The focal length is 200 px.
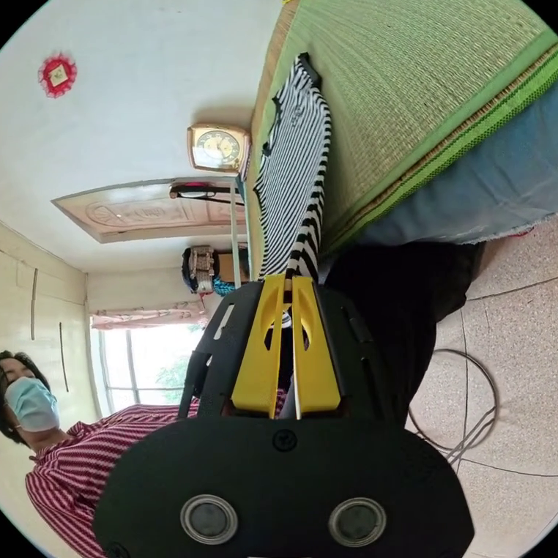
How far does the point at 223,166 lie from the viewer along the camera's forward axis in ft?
4.290

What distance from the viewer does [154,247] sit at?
2.497 m

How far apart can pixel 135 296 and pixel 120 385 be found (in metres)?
1.756

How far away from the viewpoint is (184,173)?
4.530ft

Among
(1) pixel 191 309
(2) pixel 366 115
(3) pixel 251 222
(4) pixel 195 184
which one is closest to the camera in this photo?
(2) pixel 366 115

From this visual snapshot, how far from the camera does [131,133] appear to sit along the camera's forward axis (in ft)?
2.903

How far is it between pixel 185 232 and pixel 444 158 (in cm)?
263.6

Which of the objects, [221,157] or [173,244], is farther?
[173,244]

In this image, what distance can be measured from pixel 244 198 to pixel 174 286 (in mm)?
2430

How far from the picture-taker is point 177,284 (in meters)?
3.215

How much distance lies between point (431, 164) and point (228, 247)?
292.4 cm

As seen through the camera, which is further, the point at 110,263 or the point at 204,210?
the point at 110,263

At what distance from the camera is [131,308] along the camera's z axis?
2.949 meters

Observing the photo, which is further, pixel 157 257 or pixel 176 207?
pixel 157 257

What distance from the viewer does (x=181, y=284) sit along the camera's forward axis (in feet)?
10.589

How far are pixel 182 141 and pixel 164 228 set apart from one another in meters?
1.464

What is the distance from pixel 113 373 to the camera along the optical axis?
285.1 cm

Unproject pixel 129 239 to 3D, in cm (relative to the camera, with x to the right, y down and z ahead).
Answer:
(-189.2, -49.8, 216.2)

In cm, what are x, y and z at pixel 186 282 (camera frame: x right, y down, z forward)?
(-120.2, 3.9, 249.4)

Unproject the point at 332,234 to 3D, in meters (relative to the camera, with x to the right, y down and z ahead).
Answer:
(0.083, -0.070, 0.310)

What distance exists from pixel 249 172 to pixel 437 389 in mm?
1530

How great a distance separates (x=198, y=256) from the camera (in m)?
2.589

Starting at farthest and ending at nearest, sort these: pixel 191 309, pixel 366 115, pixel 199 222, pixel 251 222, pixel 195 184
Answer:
pixel 191 309, pixel 199 222, pixel 195 184, pixel 251 222, pixel 366 115
